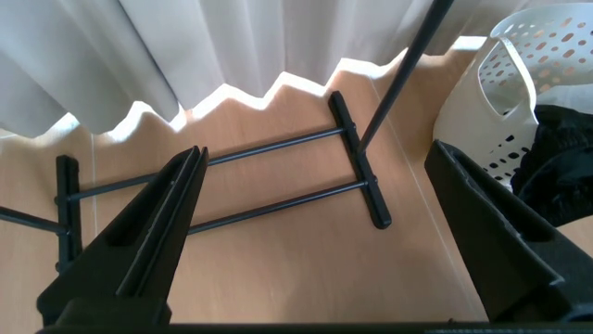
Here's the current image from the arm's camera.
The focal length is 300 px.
Q: What distance is the surface at [348, 222] from the camera at in centimetres? Use a full sentence.
A: The depth at the surface at [348, 222] is 77.7 cm.
Q: I want the one farther from the camera, the surface at [555, 211] or the surface at [146, 46]. Use a full sentence.
A: For the surface at [555, 211] versus the surface at [146, 46], the deeper object is the surface at [146, 46].
Q: Which one's nearer, the surface at [507, 69] or the surface at [98, 50]? Use a full sentence.
A: Depth-wise, of the surface at [507, 69] and the surface at [98, 50], the nearer is the surface at [98, 50].
Q: what depth is the surface at [504, 79] at
(in centimetres) Use a full sentence.
A: The image puts the surface at [504, 79] at a depth of 84.0 cm.
Q: Guess how far the surface at [55, 25] is from the lens. (in centimetres) Use a full sentence.
A: The z-distance from the camera to the surface at [55, 25] is 55.3 cm.
